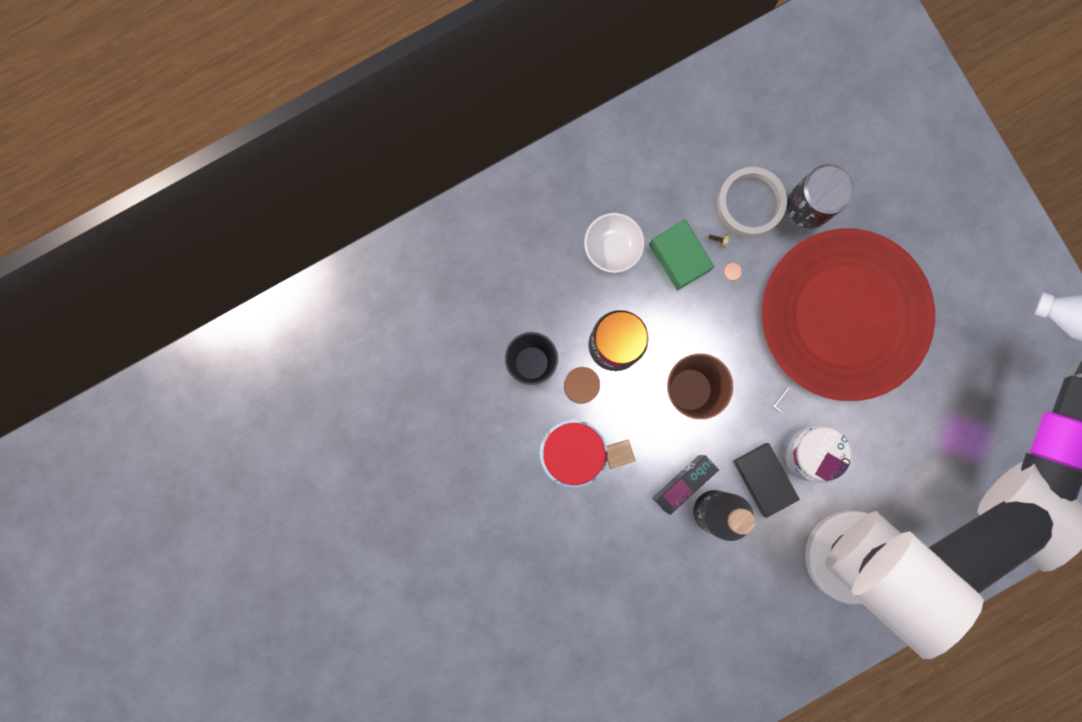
camera-to-can at (820,196) distance (m)	1.64
closer one (the spot at (938,560), the jar at (816,453))	spot at (938,560)
depth offset the spot at (993,695) relative to the box at (685,484) (m)	0.89
the spot at (413,694) distance from lens (m)	1.71
straight-line distance the spot at (413,694) to the spot at (993,695) (m)	1.40
depth reading for the block at (681,254) (m)	1.70
